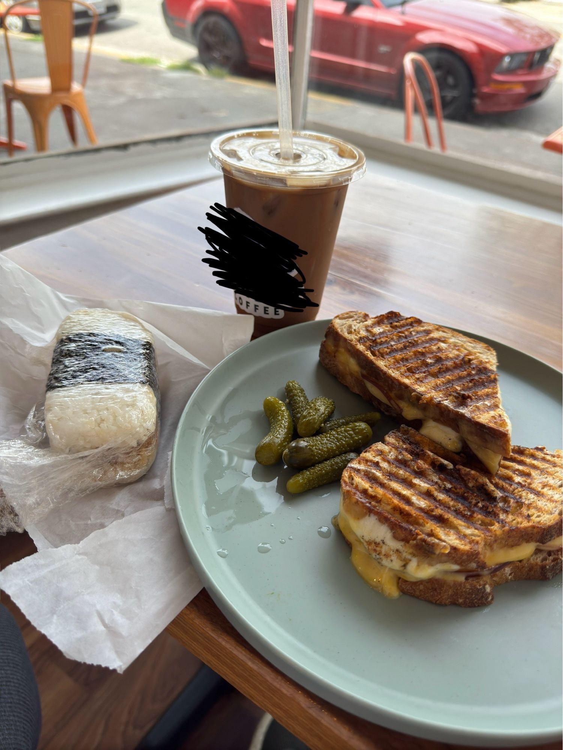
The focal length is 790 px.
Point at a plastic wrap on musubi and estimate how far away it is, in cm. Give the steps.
Position in the image: (104, 392)
Edges: (95, 308), (116, 482)
Apparent span = sqrt((116 - 95)^2 + (482 - 308)^2) = 175 px
True span: about 9.0 cm
Depth = focal length * true span / apparent span = 790 * 9.0 / 175 = 40.6 cm
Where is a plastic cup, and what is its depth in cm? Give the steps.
Position in the image: (279, 221)
Edges: (264, 332), (294, 132)
Apparent span = sqrt((294 - 264)^2 + (332 - 132)^2) = 202 px
True span: about 12.1 cm
Depth = focal length * true span / apparent span = 790 * 12.1 / 202 = 47.3 cm
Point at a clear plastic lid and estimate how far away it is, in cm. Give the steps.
Position in the image: (293, 173)
Edges: (209, 153), (364, 165)
Apparent span = sqrt((364 - 209)^2 + (165 - 153)^2) = 155 px
True span: about 9.3 cm
Depth = focal length * true span / apparent span = 790 * 9.3 / 155 = 47.4 cm
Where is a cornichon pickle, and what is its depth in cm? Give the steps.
Position in the image: (326, 444)
Edges: (284, 459), (371, 429)
Apparent span = sqrt((371 - 284)^2 + (459 - 429)^2) = 92 px
True span: about 4.8 cm
Depth = focal length * true span / apparent span = 790 * 4.8 / 92 = 41.2 cm
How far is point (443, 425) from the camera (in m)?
0.436
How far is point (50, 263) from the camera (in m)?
0.595
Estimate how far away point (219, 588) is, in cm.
34.7
